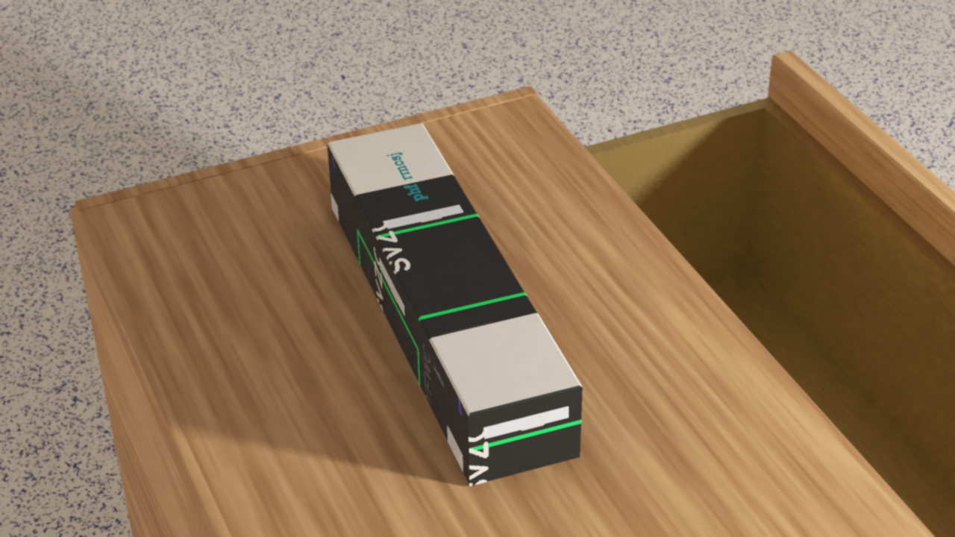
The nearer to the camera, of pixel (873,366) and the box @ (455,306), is the box @ (455,306).
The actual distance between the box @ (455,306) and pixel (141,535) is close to 29.4 cm.
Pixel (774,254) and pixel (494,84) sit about 53.1 cm from each other.
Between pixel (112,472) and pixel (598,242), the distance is 44.8 cm.
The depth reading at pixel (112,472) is 109.5 cm.
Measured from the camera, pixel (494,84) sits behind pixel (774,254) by 48.8 cm.
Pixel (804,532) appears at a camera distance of 63.9 cm.
